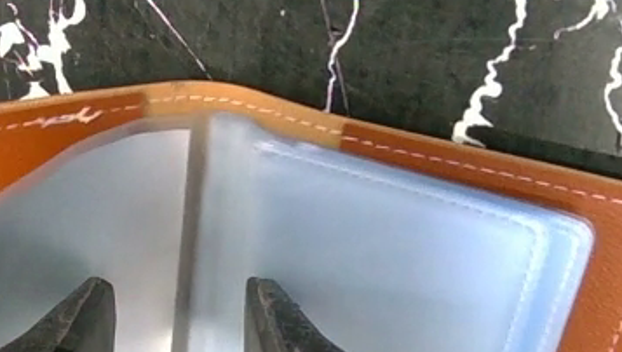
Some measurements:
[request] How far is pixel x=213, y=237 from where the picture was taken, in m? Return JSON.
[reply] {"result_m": 0.158}
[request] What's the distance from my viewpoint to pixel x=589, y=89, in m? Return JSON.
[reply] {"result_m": 0.131}
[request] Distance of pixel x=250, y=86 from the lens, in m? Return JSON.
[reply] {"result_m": 0.147}
